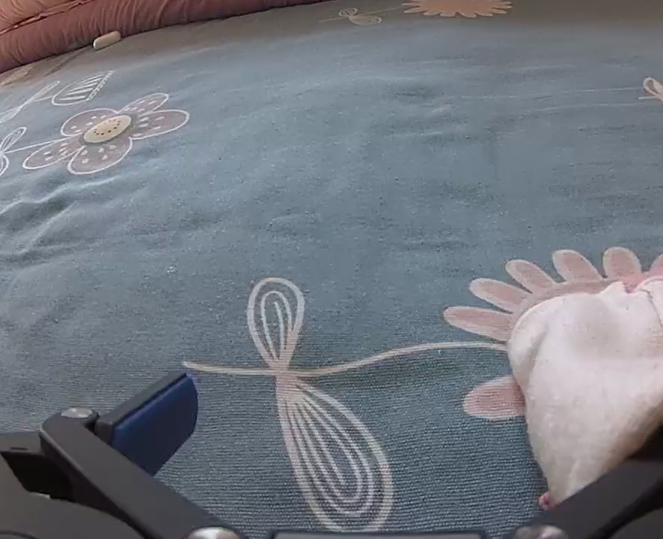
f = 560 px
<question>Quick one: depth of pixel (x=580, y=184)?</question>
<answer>Roughly 0.312 metres.</answer>
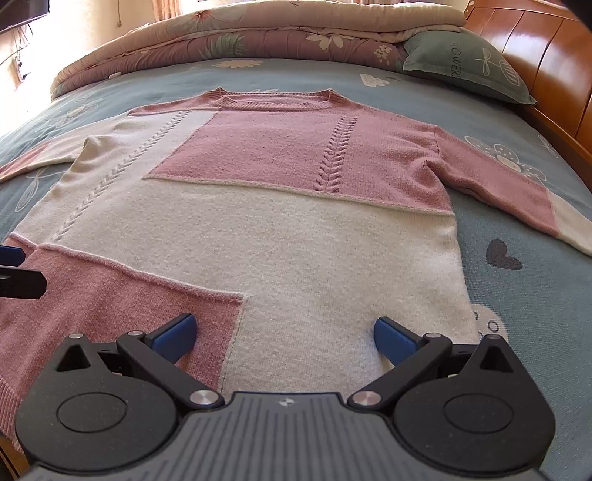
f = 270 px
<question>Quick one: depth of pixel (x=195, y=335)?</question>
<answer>Roughly 0.135 metres.</answer>
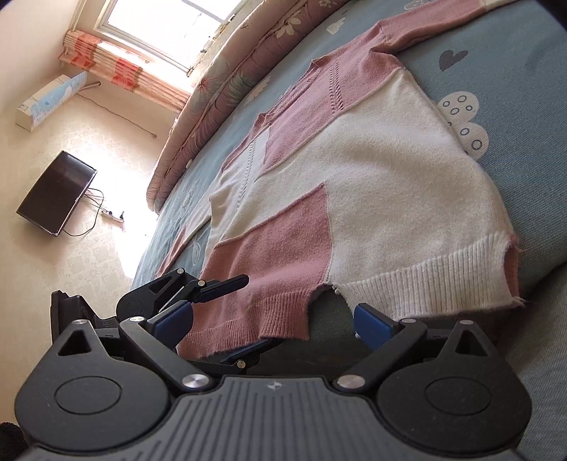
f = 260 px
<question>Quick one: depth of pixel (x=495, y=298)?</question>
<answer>Roughly 0.104 metres.</answer>
